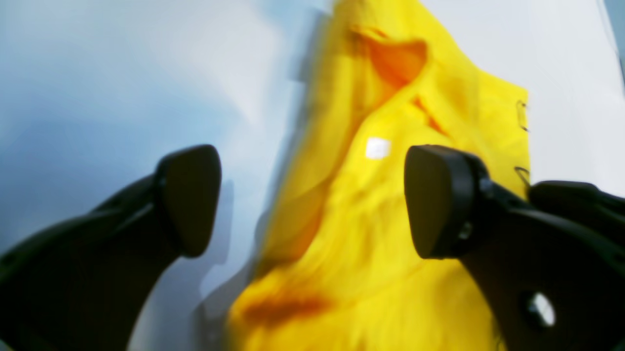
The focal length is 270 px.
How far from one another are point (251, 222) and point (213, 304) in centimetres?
4.4

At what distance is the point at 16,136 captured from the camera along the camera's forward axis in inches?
4.36

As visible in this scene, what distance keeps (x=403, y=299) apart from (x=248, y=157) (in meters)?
0.12

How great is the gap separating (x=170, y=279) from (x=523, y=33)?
0.38m

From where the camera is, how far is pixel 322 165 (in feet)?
0.50

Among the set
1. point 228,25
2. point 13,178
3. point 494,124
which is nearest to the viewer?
point 13,178

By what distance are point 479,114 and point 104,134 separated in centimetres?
25.7

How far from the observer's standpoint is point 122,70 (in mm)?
130

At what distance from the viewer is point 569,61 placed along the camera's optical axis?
305 millimetres

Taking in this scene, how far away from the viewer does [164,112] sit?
5.30 inches

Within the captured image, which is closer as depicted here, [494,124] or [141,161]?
[141,161]

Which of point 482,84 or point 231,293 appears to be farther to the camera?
point 482,84

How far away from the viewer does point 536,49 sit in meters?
0.28

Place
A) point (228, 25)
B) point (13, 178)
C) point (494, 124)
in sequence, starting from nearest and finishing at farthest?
point (13, 178) → point (228, 25) → point (494, 124)

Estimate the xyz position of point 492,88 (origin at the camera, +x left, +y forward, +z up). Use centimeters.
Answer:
(-15.6, 23.5, 8.0)

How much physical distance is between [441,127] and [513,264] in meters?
0.14

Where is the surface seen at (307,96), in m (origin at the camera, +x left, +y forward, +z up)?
(0.007, 0.167, 0.051)

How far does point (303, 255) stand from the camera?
13.8 cm

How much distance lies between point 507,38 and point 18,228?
38.3 centimetres

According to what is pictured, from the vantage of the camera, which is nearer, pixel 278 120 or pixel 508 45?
pixel 278 120

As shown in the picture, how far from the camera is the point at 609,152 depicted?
31.8 centimetres

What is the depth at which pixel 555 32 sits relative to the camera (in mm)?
300

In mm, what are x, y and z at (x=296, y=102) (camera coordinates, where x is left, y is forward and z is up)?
(13, 163, 47)
